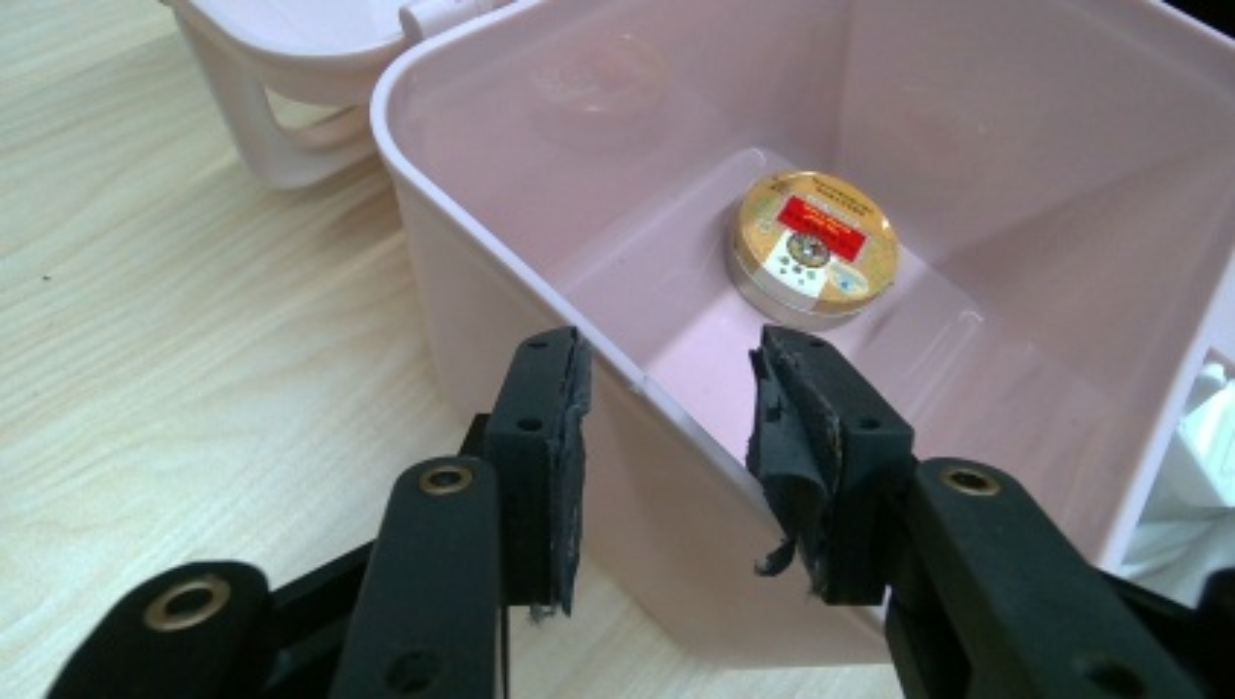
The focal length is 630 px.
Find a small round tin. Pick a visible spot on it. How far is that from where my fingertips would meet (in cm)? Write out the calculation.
Where the fingertips would meet: at (671, 391), depth: about 11.4 cm
Small round tin: at (817, 249), depth: about 26.3 cm
Ahead = object depth - fingertip depth = 26.3 - 11.4 = 14.9 cm
Right of the fingertips: about 7.3 cm
Down from the fingertips: about -4.9 cm
Distance = sqrt(ahead^2 + right^2 + down^2) = sqrt(14.9^2 + 7.3^2 + (-4.9)^2) = 17.3 cm
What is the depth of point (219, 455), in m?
0.21
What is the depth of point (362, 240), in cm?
25.9
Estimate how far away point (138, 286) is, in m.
0.23
